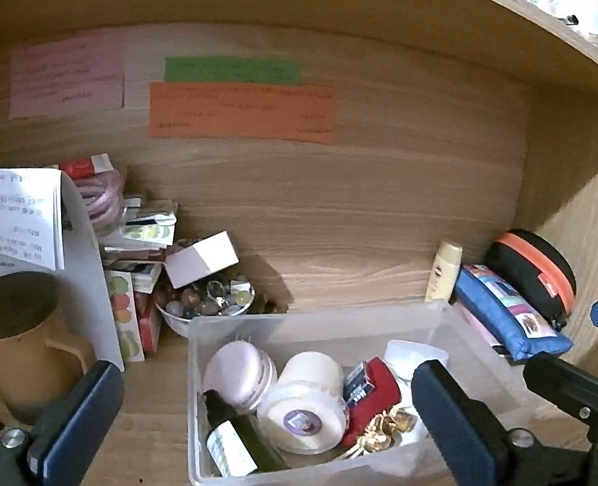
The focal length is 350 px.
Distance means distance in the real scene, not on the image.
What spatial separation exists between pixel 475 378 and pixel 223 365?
231mm

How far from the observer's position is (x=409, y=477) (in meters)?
0.206

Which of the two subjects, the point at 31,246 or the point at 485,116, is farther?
the point at 485,116

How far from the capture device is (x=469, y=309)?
1.429ft

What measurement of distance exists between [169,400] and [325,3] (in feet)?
1.217

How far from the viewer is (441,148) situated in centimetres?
42.3

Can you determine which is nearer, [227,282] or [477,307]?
[227,282]

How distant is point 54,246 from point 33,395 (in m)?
0.128

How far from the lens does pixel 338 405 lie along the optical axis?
0.227 m

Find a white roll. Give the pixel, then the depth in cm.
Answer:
(306, 409), 22.8 cm

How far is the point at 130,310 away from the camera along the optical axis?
29.0 cm

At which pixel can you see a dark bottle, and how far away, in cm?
(238,434), 19.3 cm

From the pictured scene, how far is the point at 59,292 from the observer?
0.830ft

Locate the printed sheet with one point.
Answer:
(3,215)

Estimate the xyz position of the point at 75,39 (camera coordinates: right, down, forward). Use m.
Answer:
(-0.233, -0.227, 0.276)

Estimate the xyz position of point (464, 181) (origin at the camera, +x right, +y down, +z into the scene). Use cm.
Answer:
(23.1, -8.8, 44.7)

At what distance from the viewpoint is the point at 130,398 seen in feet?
0.892

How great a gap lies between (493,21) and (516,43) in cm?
6.0

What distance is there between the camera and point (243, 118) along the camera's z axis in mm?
360

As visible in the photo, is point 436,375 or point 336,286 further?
point 336,286
